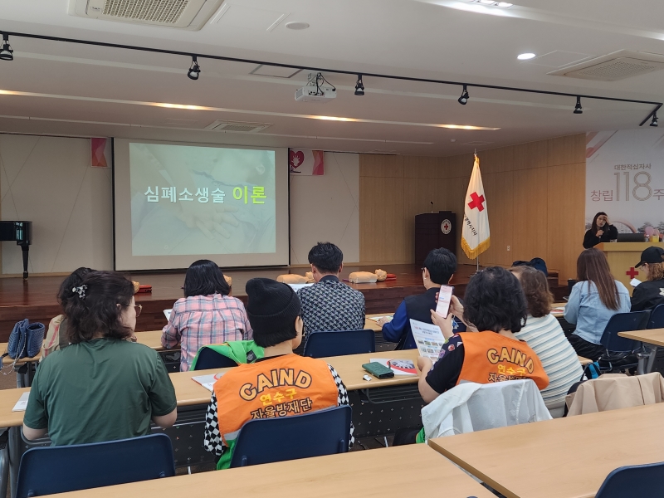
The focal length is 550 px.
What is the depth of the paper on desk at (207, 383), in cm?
256.4
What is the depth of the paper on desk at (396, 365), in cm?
280.9
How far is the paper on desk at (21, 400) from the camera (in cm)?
222.7
